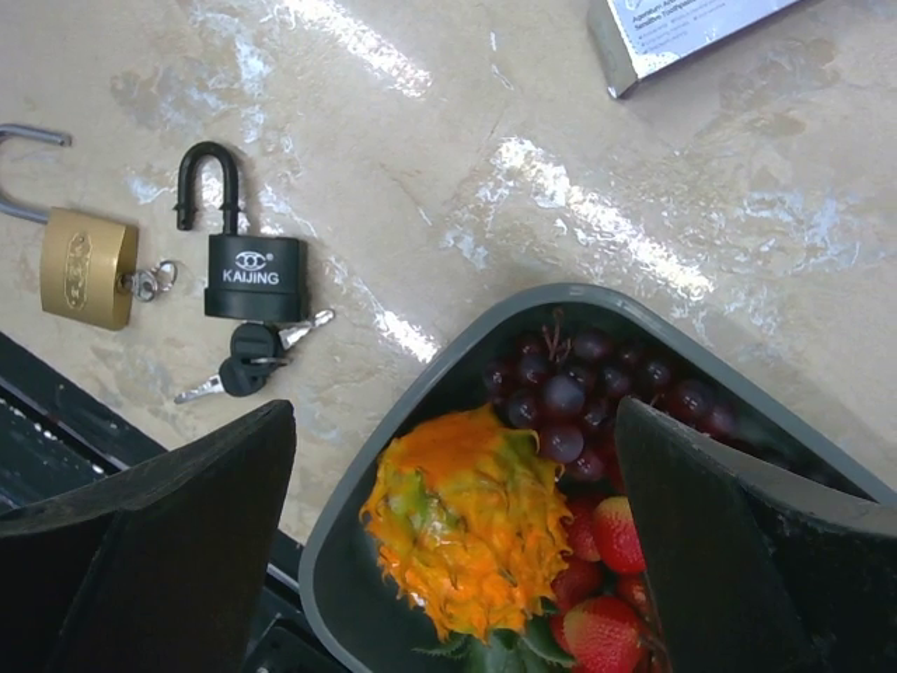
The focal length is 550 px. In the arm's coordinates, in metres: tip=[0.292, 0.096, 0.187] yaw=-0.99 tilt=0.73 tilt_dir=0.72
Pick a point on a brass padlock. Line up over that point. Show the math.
Brass padlock: pixel (91, 279)
Going straight down, the gripper lands at: (485, 344)
Error right in the image: about -0.243 m
Error up in the image: about 0.028 m
Image right, in the arm's axes = (cos(yaw), sin(yaw)) = (cos(-0.99), sin(-0.99)) = (0.549, -0.836)
Image up, in the arm's axes = (-sin(yaw), cos(yaw)) = (0.836, 0.549)
Move = error right * image right + error up * image up = -0.243 * (0.549, -0.836) + 0.028 * (0.836, 0.549) = (-0.110, 0.219) m
New position = tip + move = (0.292, 0.096) + (-0.110, 0.219) = (0.182, 0.315) m
Length of the move = sqrt((-0.110)^2 + 0.219^2) = 0.245 m
Lined up before the move (within 0.02 m)? 0.245 >= 0.02, so no
